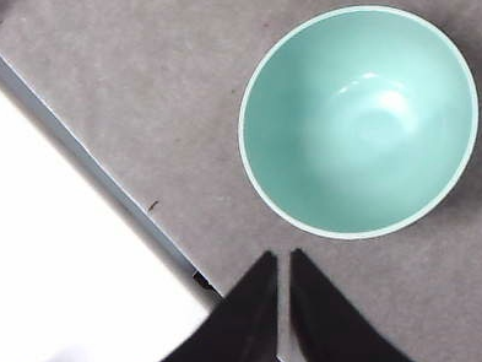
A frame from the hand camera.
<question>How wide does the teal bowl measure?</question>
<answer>4.5 inches</answer>
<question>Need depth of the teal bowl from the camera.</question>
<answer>12.8 inches from the camera.</answer>
